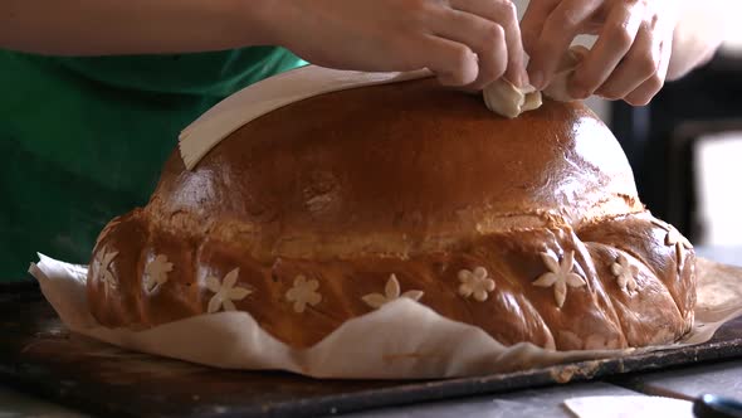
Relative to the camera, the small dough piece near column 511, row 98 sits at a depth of 1.31 metres.
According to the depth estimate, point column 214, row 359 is 1.25 metres from the camera.
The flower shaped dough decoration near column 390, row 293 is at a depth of 1.25 metres.
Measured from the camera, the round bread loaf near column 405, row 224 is 1.27 metres away.
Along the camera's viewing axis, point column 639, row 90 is 1.38 metres out.
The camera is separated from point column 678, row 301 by 1.34 metres.
